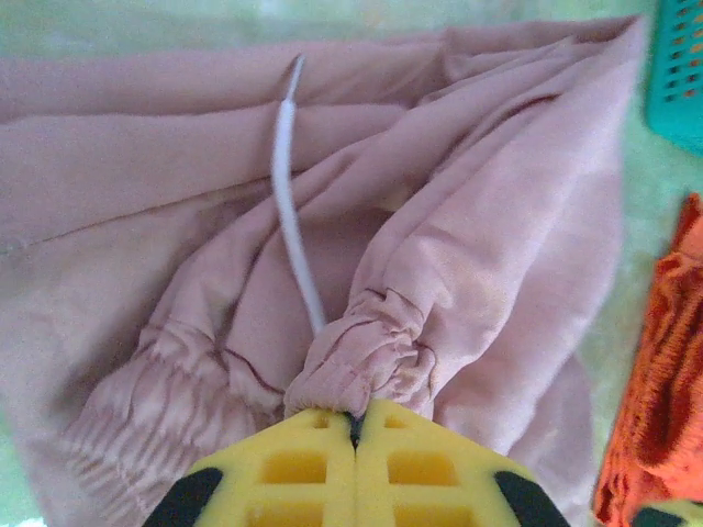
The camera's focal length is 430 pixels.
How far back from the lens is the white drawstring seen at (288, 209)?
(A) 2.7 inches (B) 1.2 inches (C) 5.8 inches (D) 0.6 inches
C
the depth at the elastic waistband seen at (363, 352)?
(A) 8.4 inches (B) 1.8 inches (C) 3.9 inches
C
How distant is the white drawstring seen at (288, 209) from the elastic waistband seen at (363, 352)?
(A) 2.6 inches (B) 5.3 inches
A
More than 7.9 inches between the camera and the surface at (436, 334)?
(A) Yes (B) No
B
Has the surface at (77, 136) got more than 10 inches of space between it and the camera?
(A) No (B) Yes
A
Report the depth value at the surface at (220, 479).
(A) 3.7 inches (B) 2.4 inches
B
